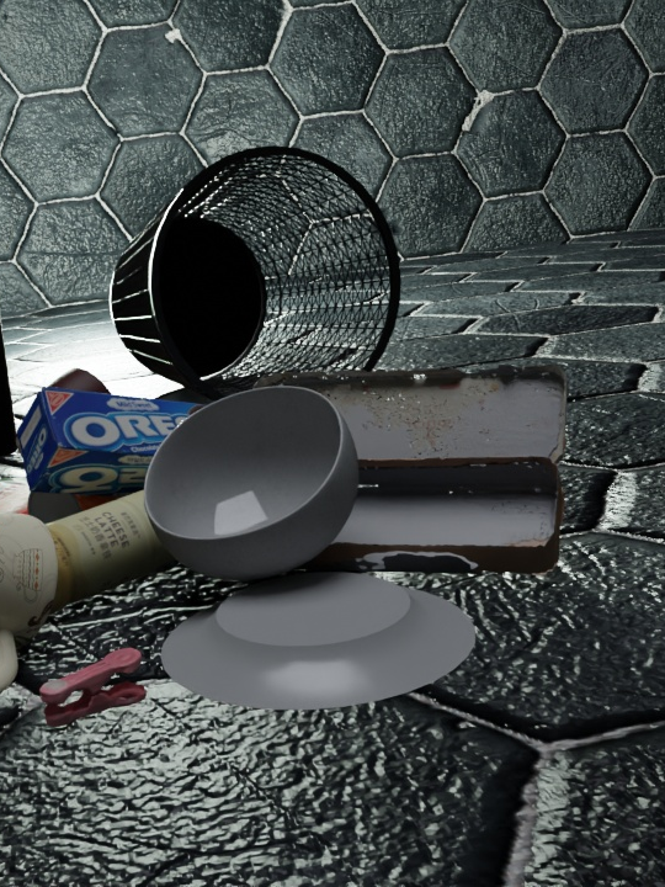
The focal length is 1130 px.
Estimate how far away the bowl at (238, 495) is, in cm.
70.0
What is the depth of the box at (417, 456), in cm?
74.4
